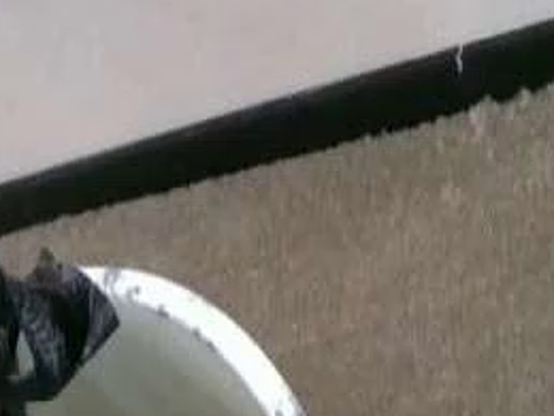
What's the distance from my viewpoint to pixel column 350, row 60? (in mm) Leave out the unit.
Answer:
580
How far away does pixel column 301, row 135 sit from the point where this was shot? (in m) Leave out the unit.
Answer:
0.619
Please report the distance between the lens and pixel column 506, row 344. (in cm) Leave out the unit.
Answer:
50.5
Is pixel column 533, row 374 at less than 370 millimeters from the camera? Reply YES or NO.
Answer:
NO.
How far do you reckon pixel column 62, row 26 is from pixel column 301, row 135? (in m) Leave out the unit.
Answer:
0.212
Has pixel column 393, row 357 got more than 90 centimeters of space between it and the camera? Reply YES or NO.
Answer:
NO.
